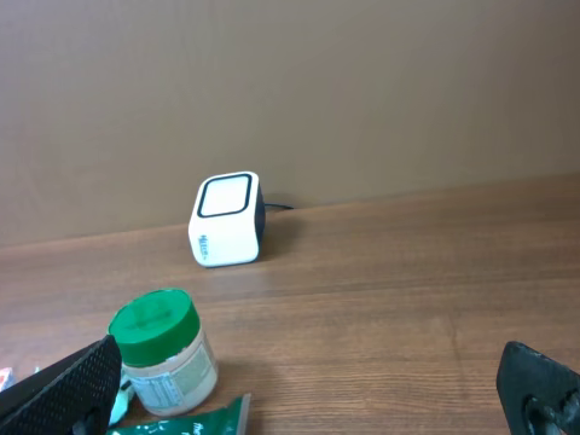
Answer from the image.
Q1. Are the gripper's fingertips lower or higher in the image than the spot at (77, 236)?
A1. lower

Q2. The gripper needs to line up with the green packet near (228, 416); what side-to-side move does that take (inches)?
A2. 2.3 left

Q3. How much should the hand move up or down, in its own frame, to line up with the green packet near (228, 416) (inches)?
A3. 7.1 down

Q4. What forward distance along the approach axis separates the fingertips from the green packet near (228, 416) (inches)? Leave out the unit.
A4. 5.0

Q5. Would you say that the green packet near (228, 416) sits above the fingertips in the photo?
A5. no

